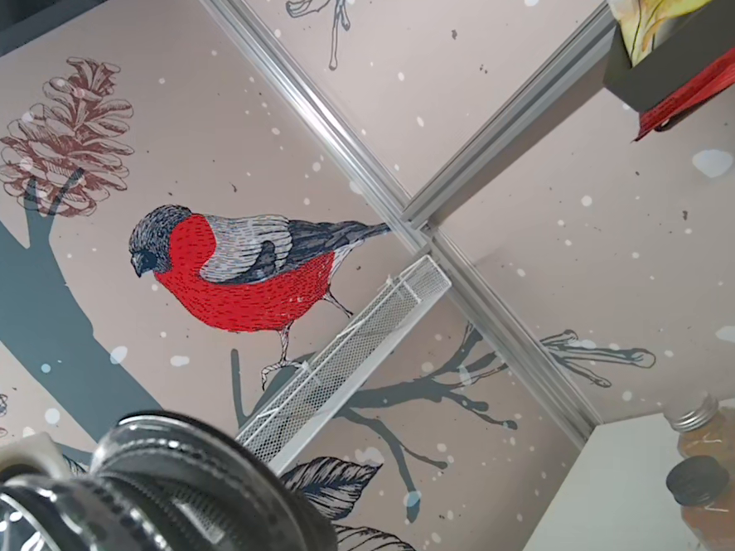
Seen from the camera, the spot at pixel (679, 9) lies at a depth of 46.6 centimetres.
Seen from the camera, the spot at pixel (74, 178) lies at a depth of 71.4 centimetres.
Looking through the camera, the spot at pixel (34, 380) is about 60.5 centimetres away.
